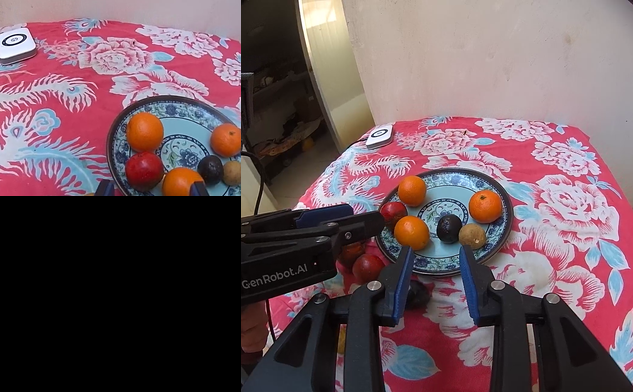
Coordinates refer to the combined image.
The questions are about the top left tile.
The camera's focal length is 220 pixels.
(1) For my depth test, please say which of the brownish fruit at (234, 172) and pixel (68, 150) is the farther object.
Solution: pixel (68, 150)
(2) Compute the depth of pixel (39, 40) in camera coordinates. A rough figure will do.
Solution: 344 mm
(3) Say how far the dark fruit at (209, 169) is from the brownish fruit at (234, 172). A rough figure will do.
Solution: 24 mm
